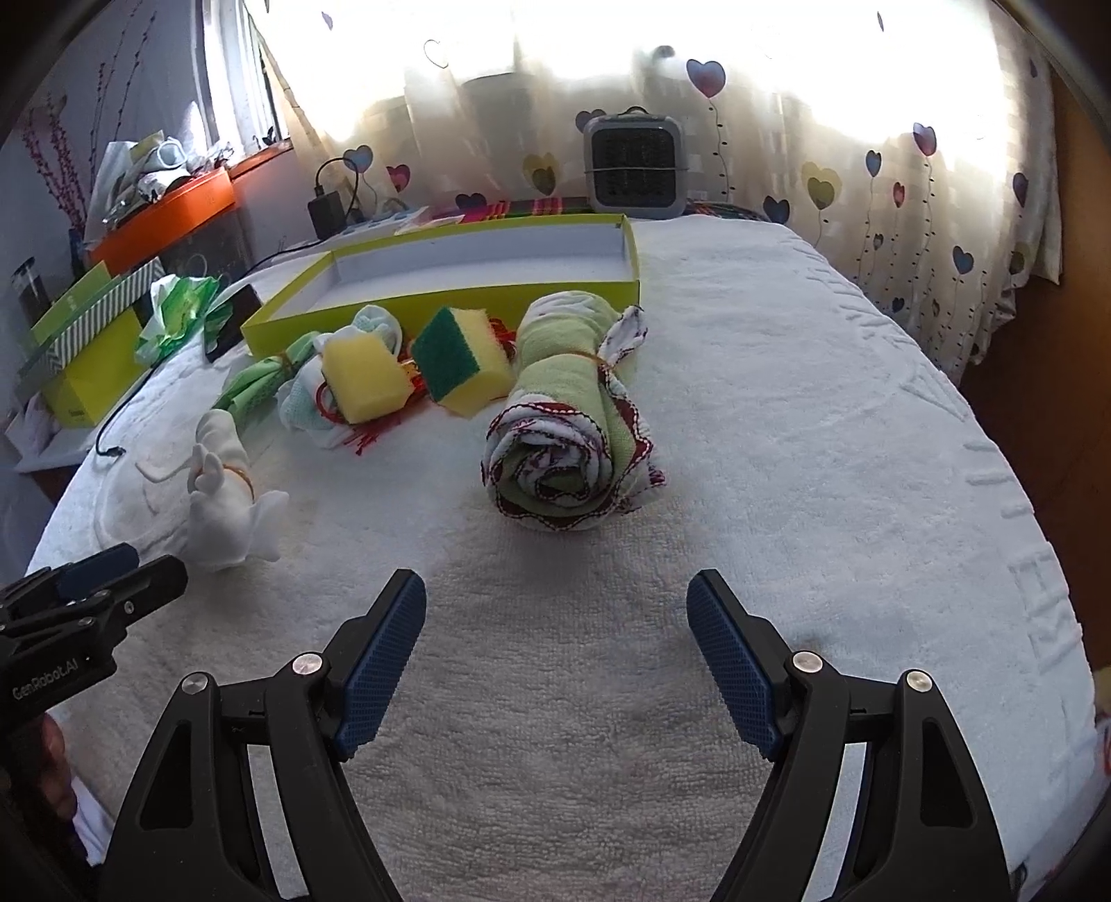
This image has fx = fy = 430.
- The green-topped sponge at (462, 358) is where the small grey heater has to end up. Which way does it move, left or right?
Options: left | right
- left
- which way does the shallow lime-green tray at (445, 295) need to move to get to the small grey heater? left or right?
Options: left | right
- right
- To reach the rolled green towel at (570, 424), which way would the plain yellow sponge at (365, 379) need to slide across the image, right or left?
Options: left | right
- right
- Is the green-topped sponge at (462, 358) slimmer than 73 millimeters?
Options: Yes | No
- Yes
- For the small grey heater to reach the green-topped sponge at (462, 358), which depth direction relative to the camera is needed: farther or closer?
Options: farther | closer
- closer
